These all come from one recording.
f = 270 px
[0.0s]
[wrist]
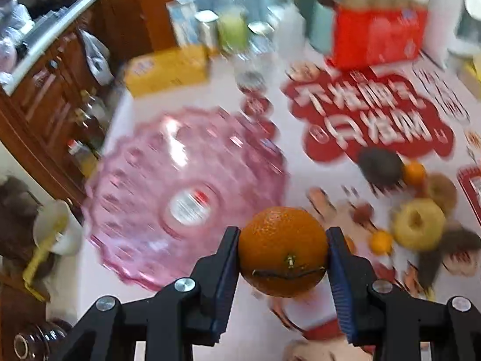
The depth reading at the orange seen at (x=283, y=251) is 3.8 inches.
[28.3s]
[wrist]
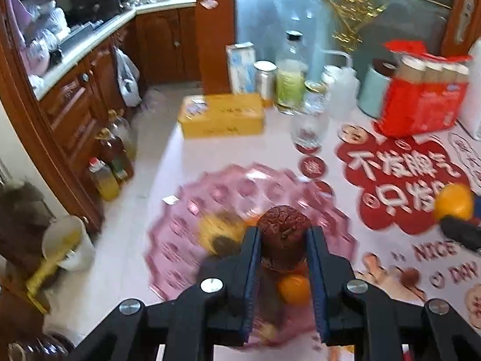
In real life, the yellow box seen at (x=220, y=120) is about 7.5 inches long.
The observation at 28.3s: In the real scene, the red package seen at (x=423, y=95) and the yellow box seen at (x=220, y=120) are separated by 18.2 inches, point to point.
